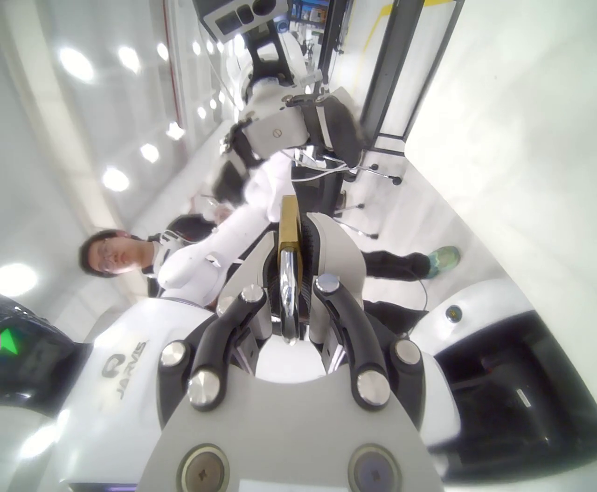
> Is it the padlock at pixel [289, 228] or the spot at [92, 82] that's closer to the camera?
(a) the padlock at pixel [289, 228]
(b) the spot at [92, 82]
(a)
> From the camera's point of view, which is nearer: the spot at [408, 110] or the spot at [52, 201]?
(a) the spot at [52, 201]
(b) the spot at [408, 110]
(b)
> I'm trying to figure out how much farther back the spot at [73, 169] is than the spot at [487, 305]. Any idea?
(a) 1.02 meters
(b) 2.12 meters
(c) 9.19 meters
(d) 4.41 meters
(b)
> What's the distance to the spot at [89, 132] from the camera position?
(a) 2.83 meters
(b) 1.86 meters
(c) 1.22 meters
(a)
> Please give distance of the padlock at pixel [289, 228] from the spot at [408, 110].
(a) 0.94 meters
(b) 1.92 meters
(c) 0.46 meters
(b)
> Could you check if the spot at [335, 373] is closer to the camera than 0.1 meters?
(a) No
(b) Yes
(b)
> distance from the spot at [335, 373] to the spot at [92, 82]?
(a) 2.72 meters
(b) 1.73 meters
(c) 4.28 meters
(c)
